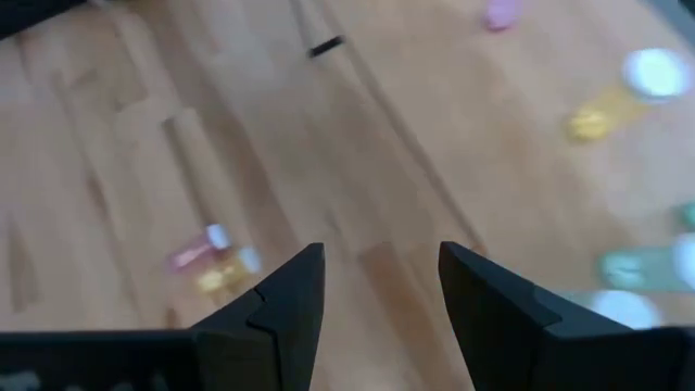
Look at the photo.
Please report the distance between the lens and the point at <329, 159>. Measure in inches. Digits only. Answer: 15.3
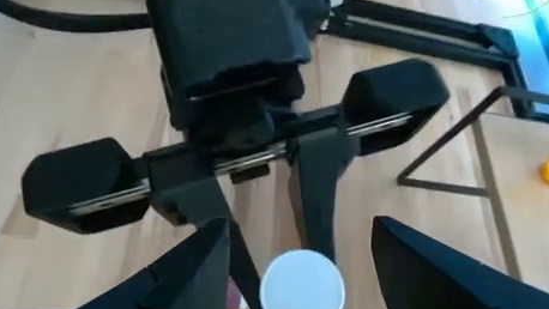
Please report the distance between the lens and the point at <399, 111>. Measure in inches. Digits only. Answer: 7.1
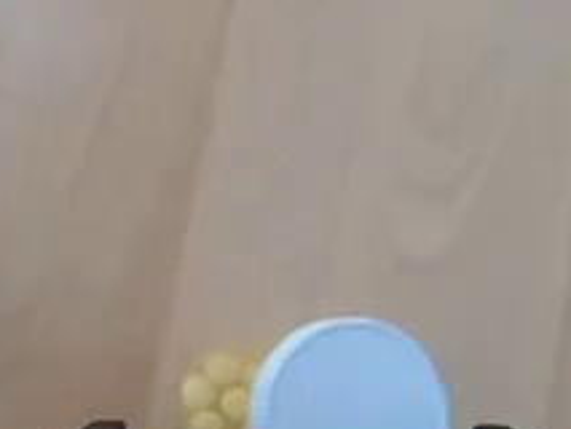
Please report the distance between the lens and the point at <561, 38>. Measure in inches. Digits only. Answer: 8.5
